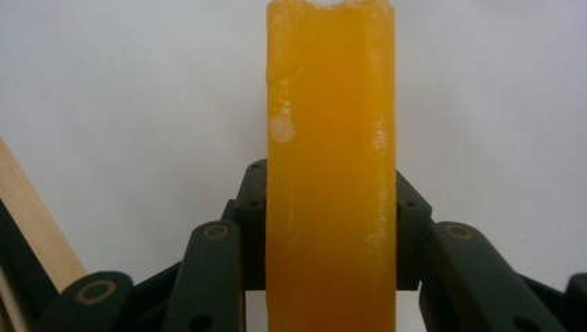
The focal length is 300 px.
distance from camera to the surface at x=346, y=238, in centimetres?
Around 7.0 cm
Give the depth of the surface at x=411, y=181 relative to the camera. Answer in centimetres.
Around 15.1 cm
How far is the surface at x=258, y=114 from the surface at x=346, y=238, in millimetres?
Around 102 mm
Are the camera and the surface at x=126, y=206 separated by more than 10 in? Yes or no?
No
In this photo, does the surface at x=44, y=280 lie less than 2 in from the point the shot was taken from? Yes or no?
No
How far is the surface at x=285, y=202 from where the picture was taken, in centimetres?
Around 7.1 cm
